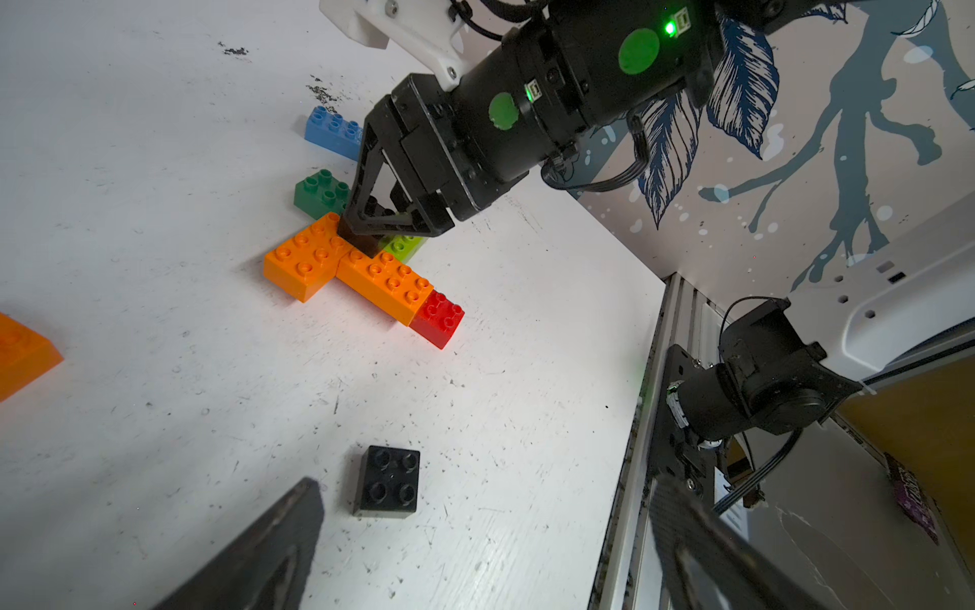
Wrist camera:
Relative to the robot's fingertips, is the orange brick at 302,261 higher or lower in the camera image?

Higher

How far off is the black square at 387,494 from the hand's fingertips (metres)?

0.12 metres

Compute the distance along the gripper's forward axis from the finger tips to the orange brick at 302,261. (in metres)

0.15 metres

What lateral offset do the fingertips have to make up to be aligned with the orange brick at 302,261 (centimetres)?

Left by 12 centimetres

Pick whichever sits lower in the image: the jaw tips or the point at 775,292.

The jaw tips

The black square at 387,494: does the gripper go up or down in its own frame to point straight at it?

Down

